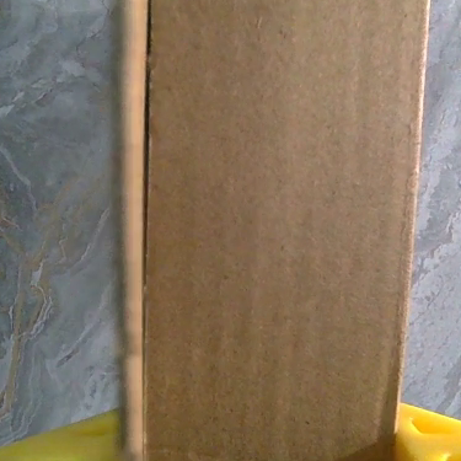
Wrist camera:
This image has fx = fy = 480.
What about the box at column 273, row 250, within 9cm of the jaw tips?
yep
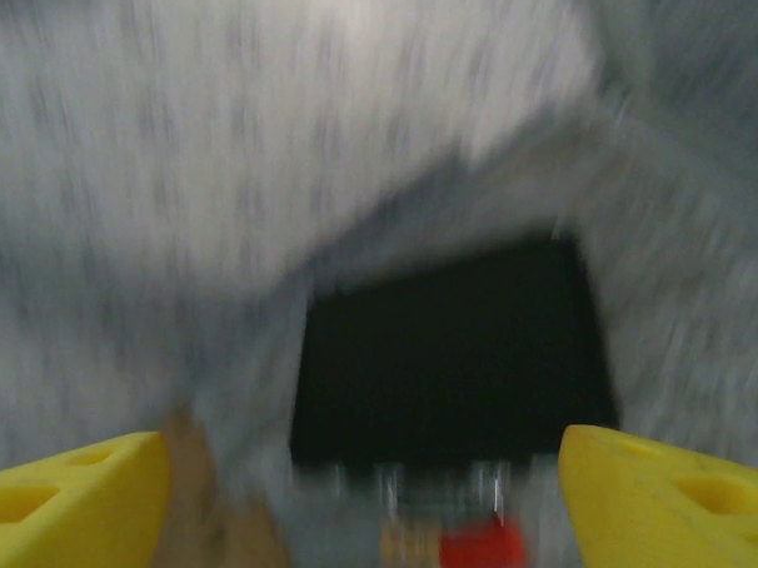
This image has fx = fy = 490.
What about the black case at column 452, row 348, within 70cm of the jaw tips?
yep
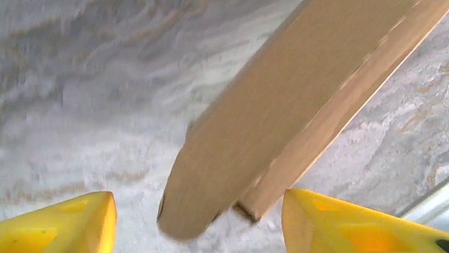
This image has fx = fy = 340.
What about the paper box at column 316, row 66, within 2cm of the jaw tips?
nope
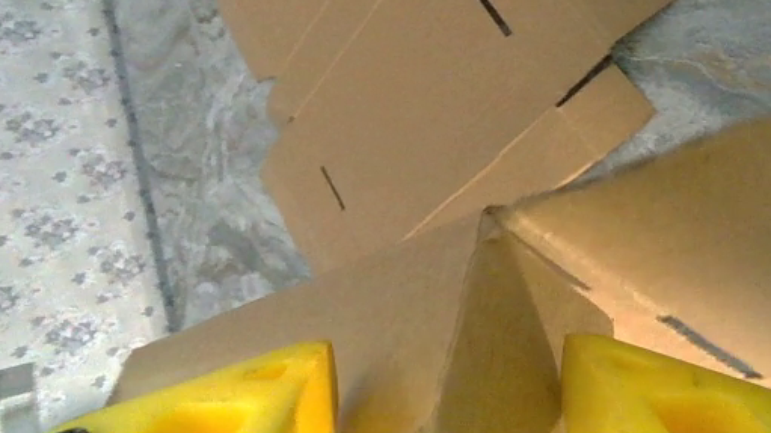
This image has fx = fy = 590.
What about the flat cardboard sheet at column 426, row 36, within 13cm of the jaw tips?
nope
